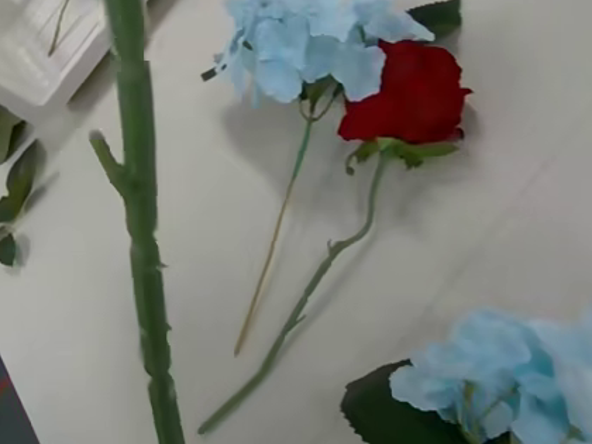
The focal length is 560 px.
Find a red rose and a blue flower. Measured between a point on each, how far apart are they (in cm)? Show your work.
Red rose: pixel (417, 92), depth ≈ 33.6 cm
Blue flower: pixel (281, 35), depth ≈ 34.5 cm
Offset in the image plane ≈ 9.1 cm
Depth offset = 34.5 - 33.6 = 0.9 cm
Straight-line distance = √(offset in the image plane² + depth offset²) = √(9.1² + 0.9²) = 9.1 cm
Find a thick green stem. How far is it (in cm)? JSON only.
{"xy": [333, 251], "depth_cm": 39.0}
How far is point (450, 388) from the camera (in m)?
0.278
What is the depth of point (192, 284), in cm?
45.3
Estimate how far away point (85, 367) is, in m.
0.485
